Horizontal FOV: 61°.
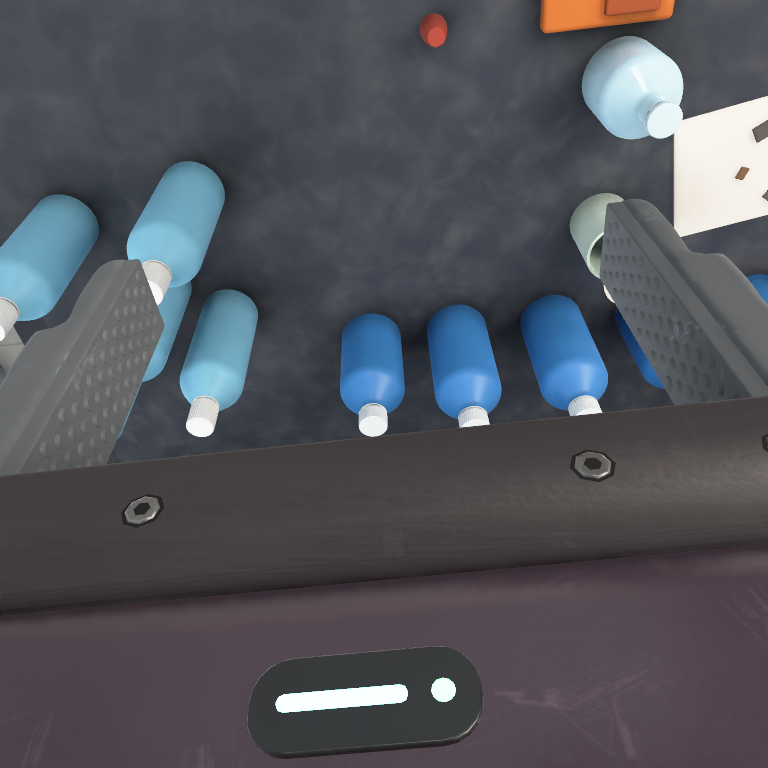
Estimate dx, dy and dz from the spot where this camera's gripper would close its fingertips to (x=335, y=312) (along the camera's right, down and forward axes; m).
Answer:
(-0.059, -0.062, 0.666)

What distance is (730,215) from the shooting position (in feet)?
2.470

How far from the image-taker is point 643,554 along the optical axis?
0.065m

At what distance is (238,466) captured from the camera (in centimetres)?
7.8

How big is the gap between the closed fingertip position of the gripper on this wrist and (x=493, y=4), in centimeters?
56.3

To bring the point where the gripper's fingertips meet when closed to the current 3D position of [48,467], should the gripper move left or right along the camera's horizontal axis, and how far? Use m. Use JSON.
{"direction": "left", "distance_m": 0.054}

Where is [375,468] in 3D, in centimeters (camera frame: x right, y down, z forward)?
(-0.1, 1.0, 7.5)

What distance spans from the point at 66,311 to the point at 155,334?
742 millimetres

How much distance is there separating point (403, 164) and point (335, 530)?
26.99 inches

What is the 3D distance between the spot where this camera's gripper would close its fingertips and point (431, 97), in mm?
566

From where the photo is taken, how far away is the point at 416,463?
0.075 m

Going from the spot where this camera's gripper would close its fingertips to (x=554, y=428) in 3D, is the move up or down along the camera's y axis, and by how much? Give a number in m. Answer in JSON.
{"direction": "down", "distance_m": 0.034}

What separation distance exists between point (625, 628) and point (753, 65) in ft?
2.513

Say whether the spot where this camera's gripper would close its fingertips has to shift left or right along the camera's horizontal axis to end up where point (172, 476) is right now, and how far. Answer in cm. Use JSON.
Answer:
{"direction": "left", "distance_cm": 2.3}

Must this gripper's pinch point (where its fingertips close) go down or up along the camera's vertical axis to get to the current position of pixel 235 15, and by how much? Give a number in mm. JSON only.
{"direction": "up", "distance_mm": 314}

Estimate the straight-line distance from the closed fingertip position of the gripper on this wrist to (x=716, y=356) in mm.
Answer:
83

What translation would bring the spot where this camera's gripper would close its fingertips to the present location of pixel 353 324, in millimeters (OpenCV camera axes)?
(-36, -46, 657)

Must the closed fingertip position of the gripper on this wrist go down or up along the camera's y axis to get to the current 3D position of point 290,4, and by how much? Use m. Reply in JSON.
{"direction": "up", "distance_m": 0.322}

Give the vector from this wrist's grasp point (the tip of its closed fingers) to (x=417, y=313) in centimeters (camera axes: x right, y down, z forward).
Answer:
(4.5, -6.1, 67.0)

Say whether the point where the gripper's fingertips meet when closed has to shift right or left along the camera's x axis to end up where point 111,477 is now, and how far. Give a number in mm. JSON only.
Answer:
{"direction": "left", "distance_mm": 30}
